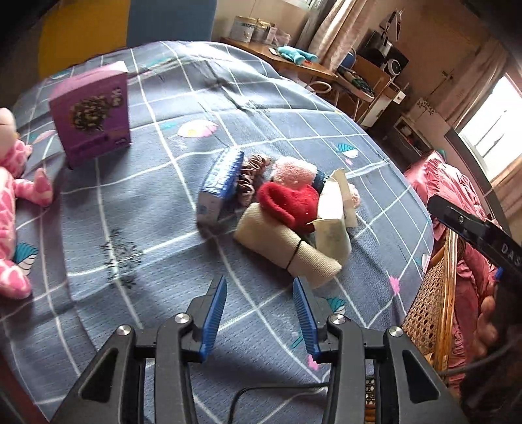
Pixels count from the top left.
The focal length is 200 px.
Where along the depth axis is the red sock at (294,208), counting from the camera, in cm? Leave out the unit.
19.8
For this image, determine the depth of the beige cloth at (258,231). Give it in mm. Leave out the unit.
193
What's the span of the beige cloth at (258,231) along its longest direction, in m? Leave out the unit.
0.104
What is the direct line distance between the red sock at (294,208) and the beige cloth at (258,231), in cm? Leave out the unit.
4.3
